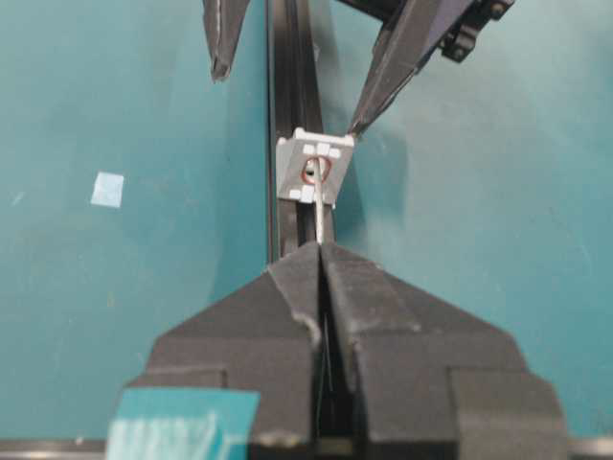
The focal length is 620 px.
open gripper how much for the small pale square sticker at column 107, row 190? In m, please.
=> 0.011m
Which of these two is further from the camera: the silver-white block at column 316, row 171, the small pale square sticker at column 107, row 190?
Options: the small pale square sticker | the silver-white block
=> the small pale square sticker
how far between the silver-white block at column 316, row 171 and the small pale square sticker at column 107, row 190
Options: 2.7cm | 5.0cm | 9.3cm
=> 9.3cm
